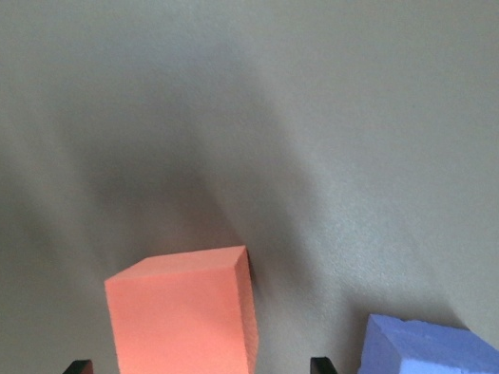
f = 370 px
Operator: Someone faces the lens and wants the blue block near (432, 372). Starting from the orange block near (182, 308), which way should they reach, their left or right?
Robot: left
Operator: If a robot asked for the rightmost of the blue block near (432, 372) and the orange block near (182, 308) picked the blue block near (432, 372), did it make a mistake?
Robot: no
